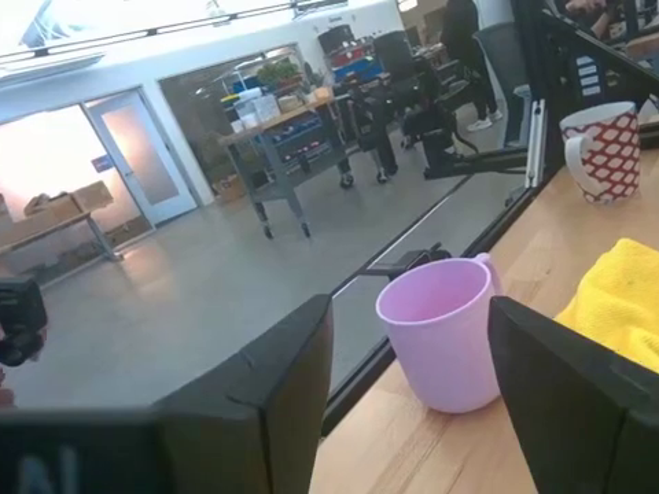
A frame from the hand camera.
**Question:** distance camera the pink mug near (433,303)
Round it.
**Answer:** 37 centimetres

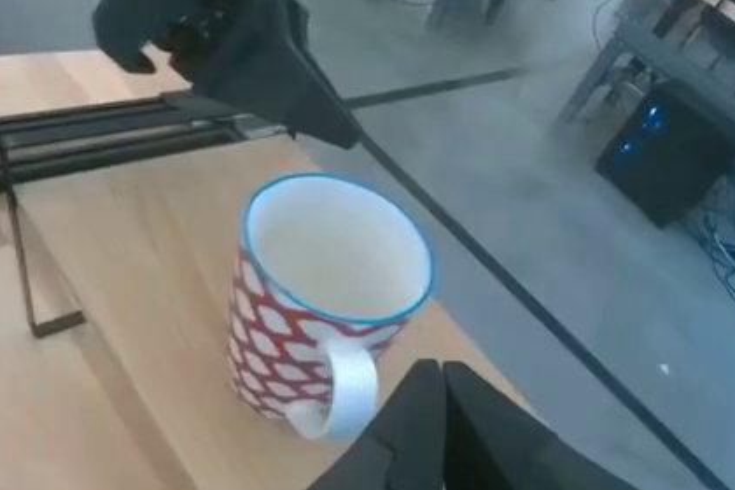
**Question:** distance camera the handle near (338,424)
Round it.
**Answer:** 22 centimetres

